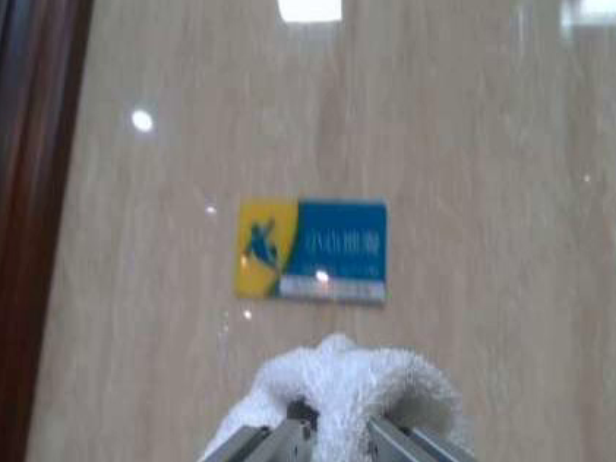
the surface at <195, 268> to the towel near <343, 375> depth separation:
21.5 centimetres.
